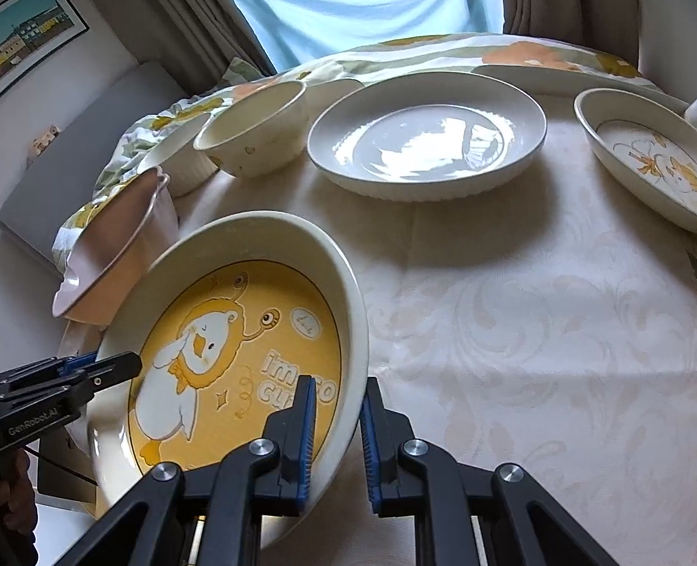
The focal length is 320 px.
Which has the larger distance to the camera, the point at column 582, row 430 or the point at column 291, row 75? Tell me briefly.
=> I'd go with the point at column 291, row 75.
What's the camera depth reading for the point at column 83, row 237? Tell me briefly.
=> Close to 256 millimetres.
Depth estimate for the point at column 279, row 428, please. Tell me briefly.
=> It's 84 millimetres away.
What depth would a depth sensor at the camera report for the point at column 595, row 258? Tell me briefly.
=> The depth is 136 millimetres.
Does the point at column 184, row 497 lie farther from the camera than the point at column 314, row 559? Write 1 for yes and 0 for no.
=> 0
how far is the point at column 279, row 428 from the point at column 582, row 430 in real life
Tell me briefly.
=> The distance is about 123 millimetres.
